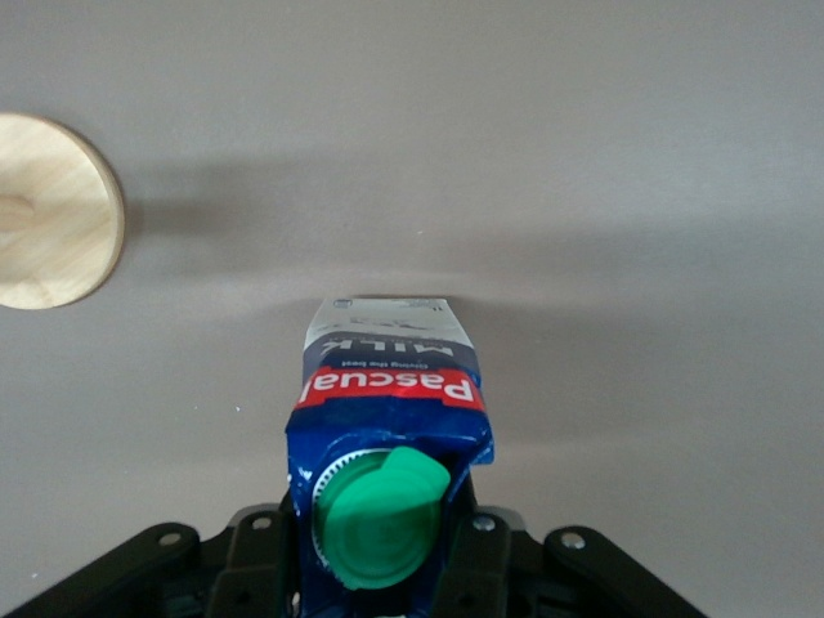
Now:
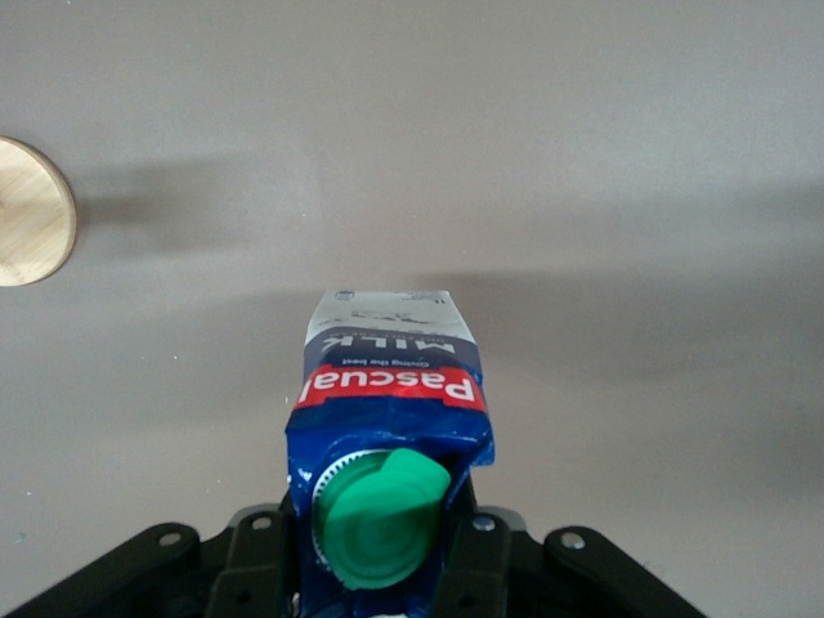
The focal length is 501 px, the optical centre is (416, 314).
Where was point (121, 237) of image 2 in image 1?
[180, 251]
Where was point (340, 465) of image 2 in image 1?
moved
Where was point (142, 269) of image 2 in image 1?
[203, 293]
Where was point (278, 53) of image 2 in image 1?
[402, 24]
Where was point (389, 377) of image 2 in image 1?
moved
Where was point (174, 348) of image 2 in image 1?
[236, 395]
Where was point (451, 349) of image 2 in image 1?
moved
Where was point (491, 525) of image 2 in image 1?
on the gripper
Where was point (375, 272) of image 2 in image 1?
[504, 309]
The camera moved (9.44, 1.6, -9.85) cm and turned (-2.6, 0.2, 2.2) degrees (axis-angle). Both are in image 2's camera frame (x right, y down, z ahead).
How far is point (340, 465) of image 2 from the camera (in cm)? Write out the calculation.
Same point in image 1: it moved, so can't triangulate
Estimated depth: about 11.9 cm
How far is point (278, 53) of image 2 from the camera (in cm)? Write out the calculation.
Same point in image 1: (402, 24)
Lens distortion: small
Without the rotation = (402, 24) rotated by (2.6, -0.2, -2.2) degrees = (388, -6)
Disparity in x = 388 - 278 = 110 px
Pixels from centre = 388 - 416 = -28 px
Depth = (focal length * move right - pixels from centre * move ahead) / disparity = (501 * 9.44 - (-28) * (-9.85)) / 110 = (4729.44 - 275.8) / 110 = 4453.64 / 110 = 40.5 cm
